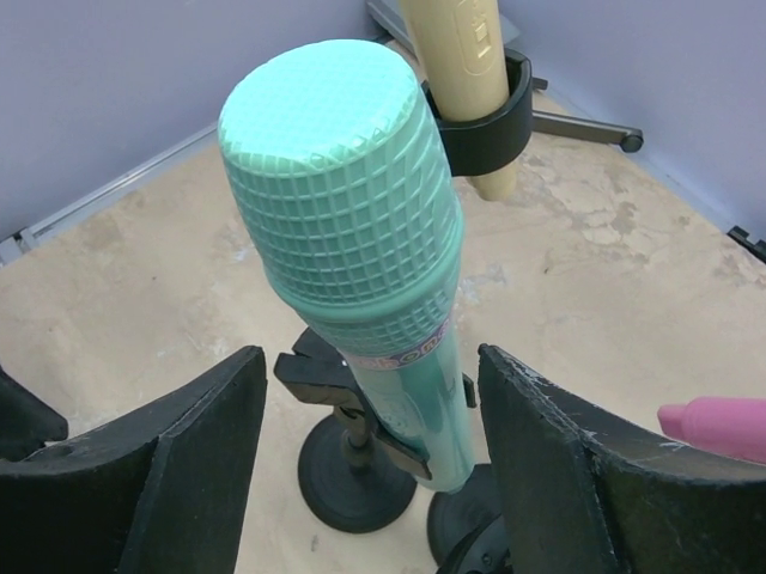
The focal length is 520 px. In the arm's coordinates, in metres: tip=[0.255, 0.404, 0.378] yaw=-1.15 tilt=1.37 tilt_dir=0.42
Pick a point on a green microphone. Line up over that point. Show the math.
Green microphone: pixel (328, 132)
Spot straight below the gripper: (368, 386)
Gap right in the image ≈ -0.007 m
Gap up in the image ≈ 0.008 m
Image right, in the arm's axes = (cos(yaw), sin(yaw)) = (cos(-1.15), sin(-1.15)) = (0.408, -0.913)
Image up, in the arm's axes = (-sin(yaw), cos(yaw)) = (0.913, 0.408)
Move = gap right × image right + gap up × image up = -0.007 × (0.408, -0.913) + 0.008 × (0.913, 0.408) = (0.004, 0.010) m
Goal = tip + move = (0.255, 0.404) + (0.004, 0.010) = (0.259, 0.414) m
Distance to move = √(0.004² + 0.010²) = 0.011 m
Already lined up (within 0.02 m)? 0.011 < 0.02, so yes
